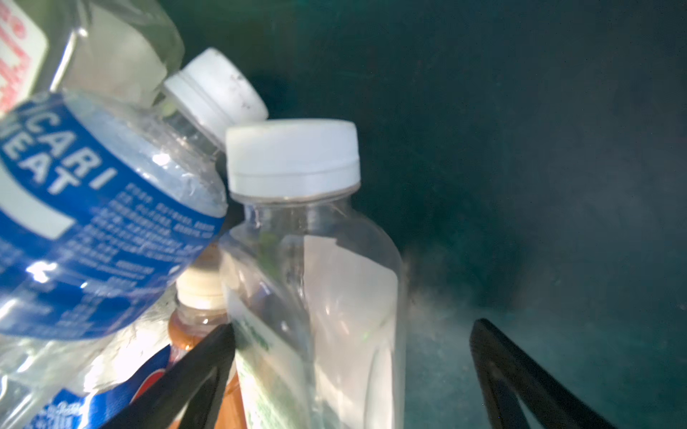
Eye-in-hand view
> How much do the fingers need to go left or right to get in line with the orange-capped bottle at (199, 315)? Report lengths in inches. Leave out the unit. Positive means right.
-2.4
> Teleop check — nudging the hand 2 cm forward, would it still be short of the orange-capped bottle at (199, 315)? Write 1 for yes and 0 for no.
0
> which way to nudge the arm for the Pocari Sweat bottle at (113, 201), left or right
left
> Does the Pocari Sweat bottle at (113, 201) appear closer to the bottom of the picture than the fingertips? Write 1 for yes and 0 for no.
0
